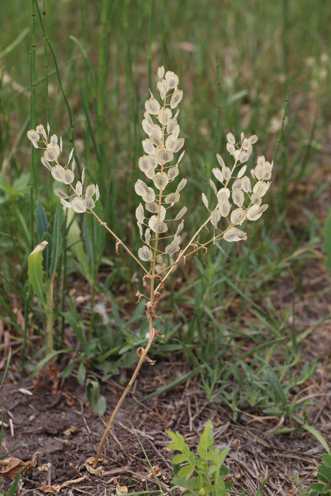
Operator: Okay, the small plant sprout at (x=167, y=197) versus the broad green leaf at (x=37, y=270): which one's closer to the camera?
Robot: The small plant sprout.
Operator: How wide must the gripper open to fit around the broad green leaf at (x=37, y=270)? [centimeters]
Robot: 1.4 cm.
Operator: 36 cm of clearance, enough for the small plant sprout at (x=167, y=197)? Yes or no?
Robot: Yes.
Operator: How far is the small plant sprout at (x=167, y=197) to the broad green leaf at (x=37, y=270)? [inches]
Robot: 6.3 in.
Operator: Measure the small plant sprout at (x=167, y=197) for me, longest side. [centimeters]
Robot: 32.4 cm.
